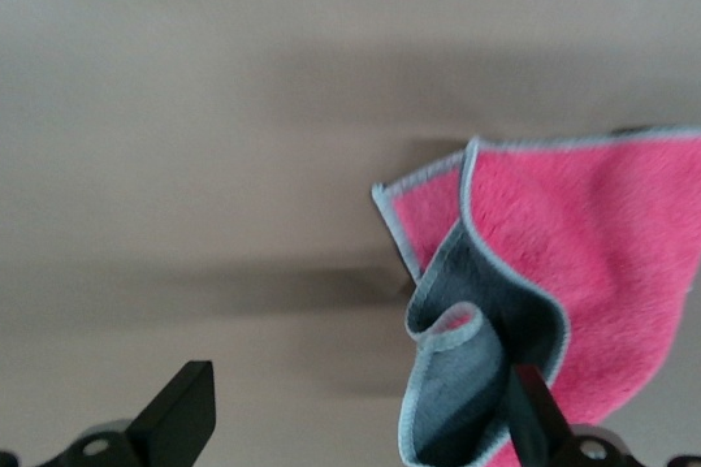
Question: In the wrist camera image, what side-to-side and up-down translation aligns the tool tip with the towel at (x=591, y=294)? Roughly is fine. Don't use digits.
Answer: right: ten centimetres, then up: one centimetre

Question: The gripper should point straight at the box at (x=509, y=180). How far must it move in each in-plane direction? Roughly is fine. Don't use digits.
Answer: no box in view

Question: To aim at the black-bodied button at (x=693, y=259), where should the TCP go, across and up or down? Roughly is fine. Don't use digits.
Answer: not visible

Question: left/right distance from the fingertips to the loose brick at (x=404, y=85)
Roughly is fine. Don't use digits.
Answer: can't see any loose brick

